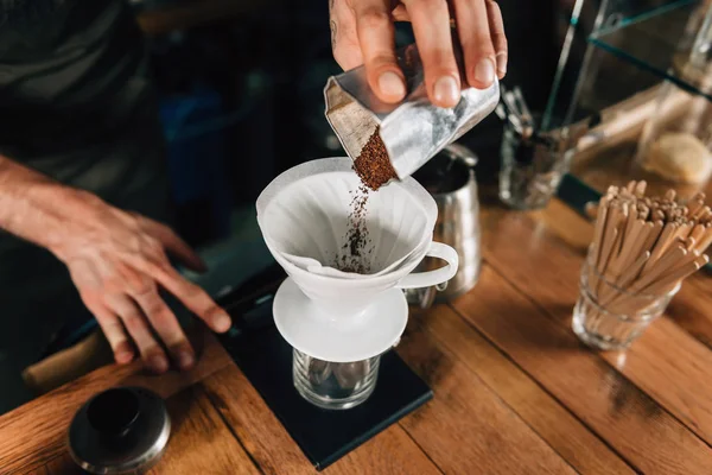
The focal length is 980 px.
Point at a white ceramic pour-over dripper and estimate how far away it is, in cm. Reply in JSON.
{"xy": [324, 225], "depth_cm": 70.7}
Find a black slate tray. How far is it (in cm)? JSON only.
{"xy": [280, 387], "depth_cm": 74.4}
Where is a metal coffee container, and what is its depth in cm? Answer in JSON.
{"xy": [405, 116], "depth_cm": 61.3}
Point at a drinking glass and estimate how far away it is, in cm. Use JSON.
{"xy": [612, 311], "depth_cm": 77.8}
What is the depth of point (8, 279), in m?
0.97
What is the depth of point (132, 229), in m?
0.83
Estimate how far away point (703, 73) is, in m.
0.96
